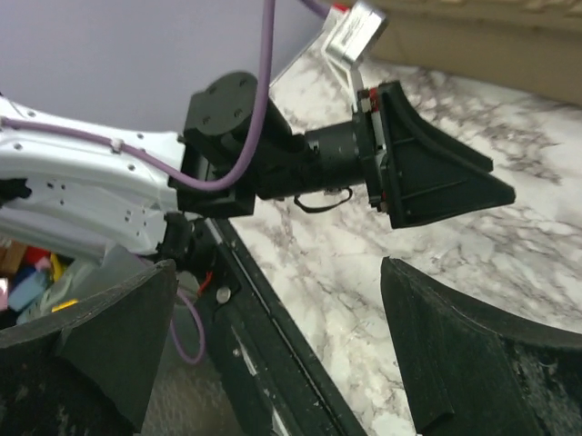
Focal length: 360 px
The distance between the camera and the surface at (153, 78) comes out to 0.69 meters.
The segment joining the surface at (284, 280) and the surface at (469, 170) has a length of 0.38 meters.
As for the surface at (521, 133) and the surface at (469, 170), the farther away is the surface at (521, 133).
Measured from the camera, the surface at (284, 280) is 0.57 meters away.
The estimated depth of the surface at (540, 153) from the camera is 0.45 meters.
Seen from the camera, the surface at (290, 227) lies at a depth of 0.61 meters.
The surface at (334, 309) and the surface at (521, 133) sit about 0.35 meters from each other.
